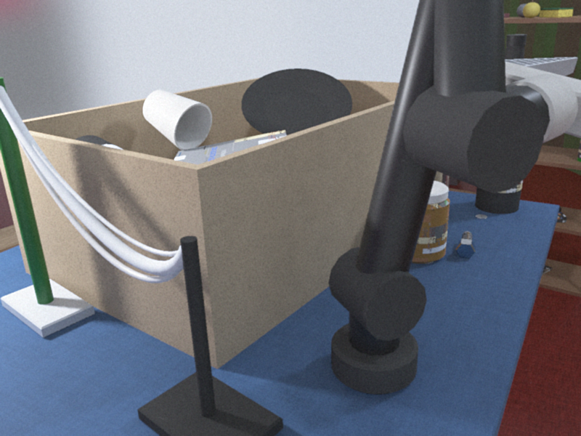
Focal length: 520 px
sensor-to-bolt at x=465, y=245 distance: 77 cm
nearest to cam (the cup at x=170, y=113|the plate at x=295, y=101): The cup
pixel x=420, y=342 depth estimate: 59 cm
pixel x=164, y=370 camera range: 56 cm
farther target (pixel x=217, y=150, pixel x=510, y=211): Pixel x=510, y=211
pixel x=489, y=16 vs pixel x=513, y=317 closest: Pixel x=489, y=16
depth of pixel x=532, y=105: 35 cm
